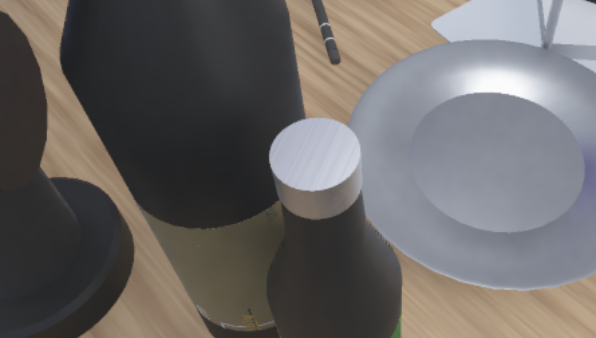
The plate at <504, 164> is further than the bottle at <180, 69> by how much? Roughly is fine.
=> The difference in camera distance, the plate at <504, 164> minus the bottle at <180, 69>, is 25 cm.
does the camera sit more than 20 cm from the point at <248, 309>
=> Yes
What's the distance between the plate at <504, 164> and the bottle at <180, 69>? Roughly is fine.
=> The actual distance between the plate at <504, 164> and the bottle at <180, 69> is close to 32 cm.
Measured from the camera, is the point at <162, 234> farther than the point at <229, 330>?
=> No
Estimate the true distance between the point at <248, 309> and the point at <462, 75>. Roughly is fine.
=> The estimated distance from the point at <462, 75> to the point at <248, 309> is 27 cm.
